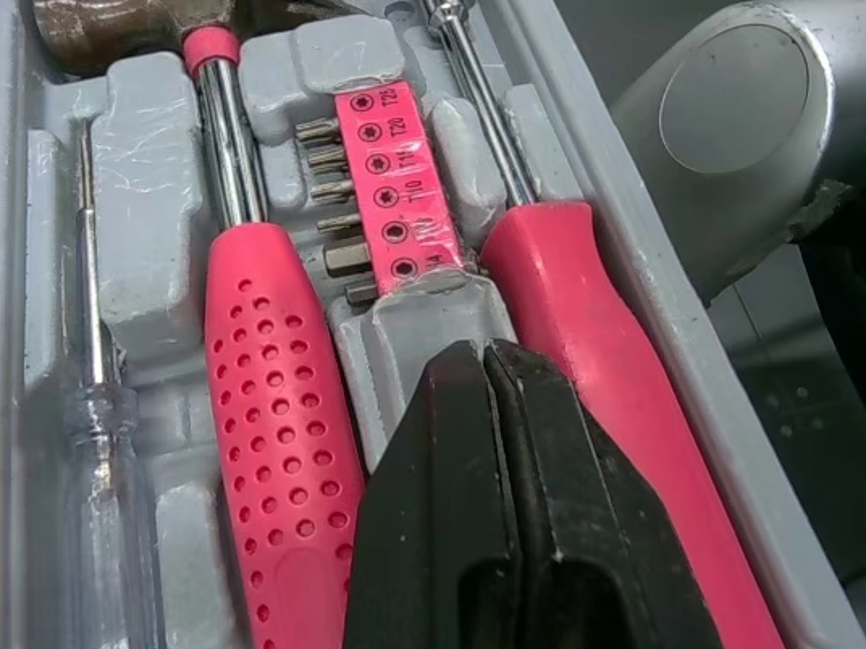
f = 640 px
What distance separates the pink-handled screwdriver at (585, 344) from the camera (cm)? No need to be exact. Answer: 10 centimetres.
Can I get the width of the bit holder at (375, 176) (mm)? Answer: 16 millimetres.
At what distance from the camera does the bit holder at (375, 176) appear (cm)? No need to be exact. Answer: 12 centimetres.
